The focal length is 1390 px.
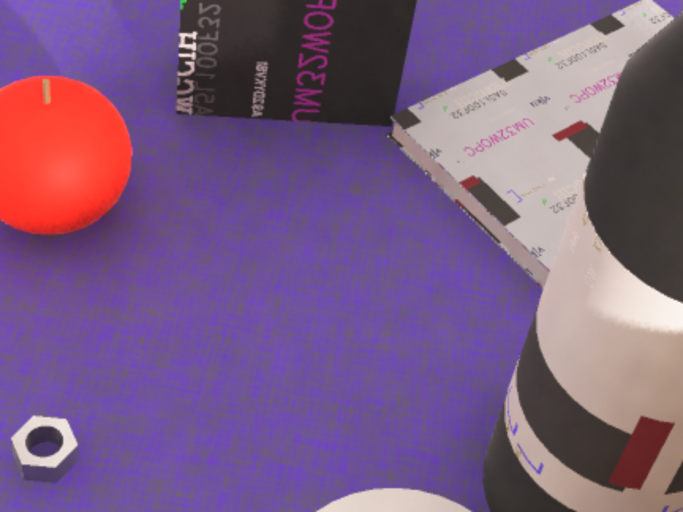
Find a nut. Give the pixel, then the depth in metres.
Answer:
(38, 435), 0.486 metres

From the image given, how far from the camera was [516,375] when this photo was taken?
0.459m

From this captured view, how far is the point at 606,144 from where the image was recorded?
36.8cm

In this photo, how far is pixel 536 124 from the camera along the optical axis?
0.608 meters

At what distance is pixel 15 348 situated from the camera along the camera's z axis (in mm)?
514

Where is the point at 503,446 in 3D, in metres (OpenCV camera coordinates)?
(0.055, 0.065, 0.471)

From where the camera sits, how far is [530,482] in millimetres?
458

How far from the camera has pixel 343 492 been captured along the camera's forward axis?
1.610 feet

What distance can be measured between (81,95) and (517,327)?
0.190m

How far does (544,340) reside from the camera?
0.424 meters

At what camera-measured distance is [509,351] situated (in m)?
0.539

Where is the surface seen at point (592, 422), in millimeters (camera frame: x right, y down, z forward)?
(76, 50, 417)

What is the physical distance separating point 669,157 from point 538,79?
29.0 centimetres
